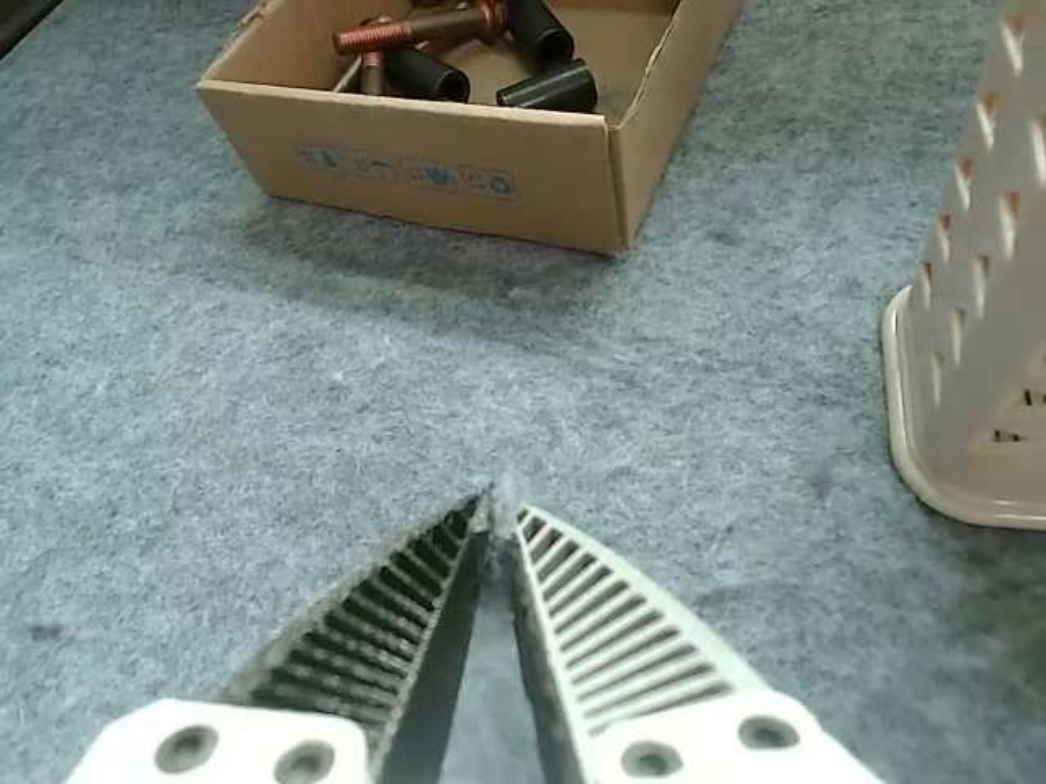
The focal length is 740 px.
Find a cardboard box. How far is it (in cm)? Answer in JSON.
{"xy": [474, 113], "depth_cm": 20.9}
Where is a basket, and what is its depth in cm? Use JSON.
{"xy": [983, 329], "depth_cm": 13.8}
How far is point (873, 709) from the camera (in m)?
0.156
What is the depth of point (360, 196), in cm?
26.5
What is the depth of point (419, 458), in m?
0.212
